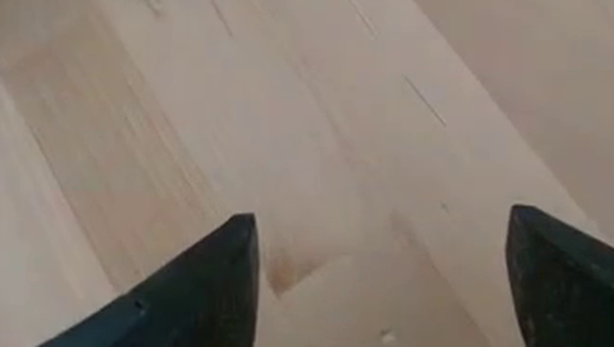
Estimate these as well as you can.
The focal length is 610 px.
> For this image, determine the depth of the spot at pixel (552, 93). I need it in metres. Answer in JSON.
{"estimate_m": 0.194}
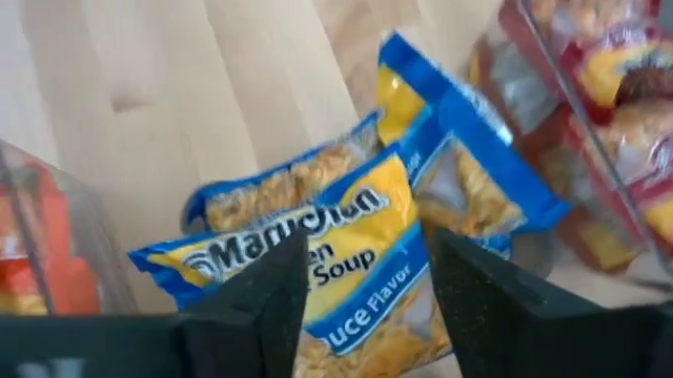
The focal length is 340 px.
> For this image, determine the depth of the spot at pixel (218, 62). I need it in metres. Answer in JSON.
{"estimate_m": 0.295}
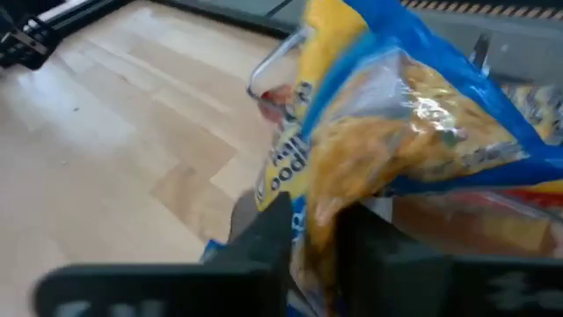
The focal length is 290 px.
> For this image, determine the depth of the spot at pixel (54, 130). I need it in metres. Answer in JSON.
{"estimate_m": 0.397}
